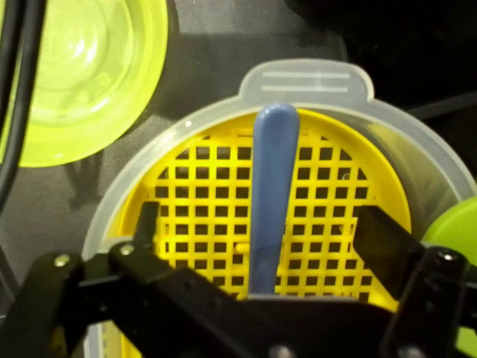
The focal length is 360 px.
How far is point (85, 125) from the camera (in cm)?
19.6
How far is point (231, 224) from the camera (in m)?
0.202
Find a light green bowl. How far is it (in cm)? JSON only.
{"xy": [89, 134], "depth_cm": 18.3}
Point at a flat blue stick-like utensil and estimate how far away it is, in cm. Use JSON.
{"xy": [275, 174], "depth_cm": 15.0}
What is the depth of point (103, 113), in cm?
19.6
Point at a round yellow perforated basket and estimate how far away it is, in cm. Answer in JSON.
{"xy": [203, 199], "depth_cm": 20.0}
